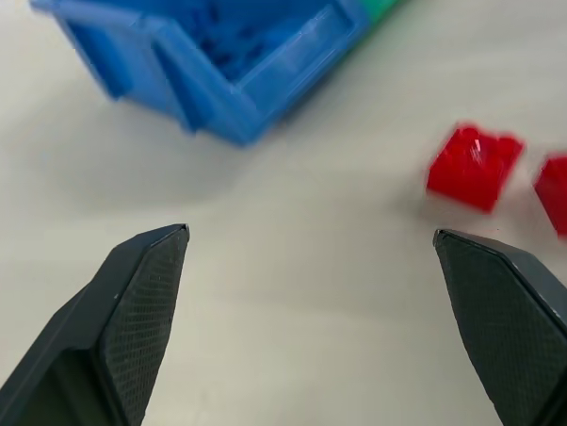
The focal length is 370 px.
Measured from the camera, the surface at (518, 154) is 16.2cm away.
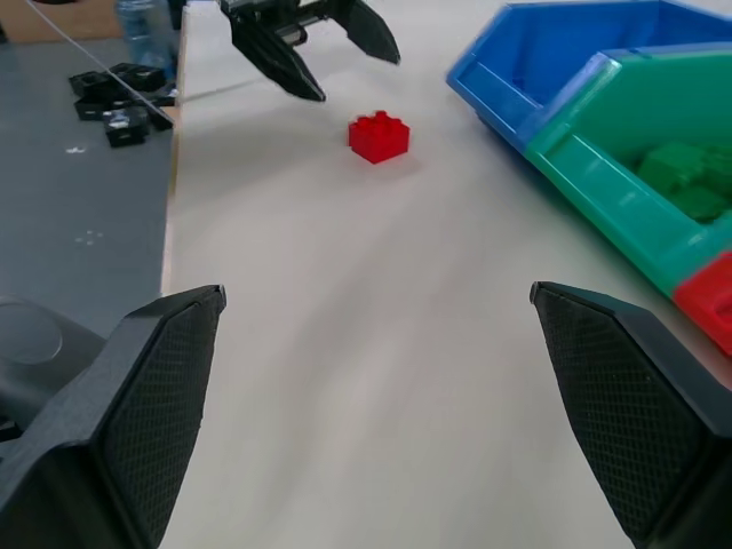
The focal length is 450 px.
Measured from the camera, the surface at (649, 319) is 7.3cm away.
